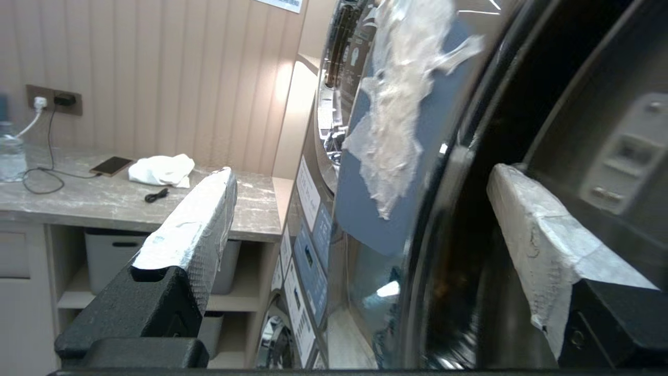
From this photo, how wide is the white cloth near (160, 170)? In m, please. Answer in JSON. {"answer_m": 0.12}
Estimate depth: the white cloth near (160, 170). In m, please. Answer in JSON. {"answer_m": 1.31}
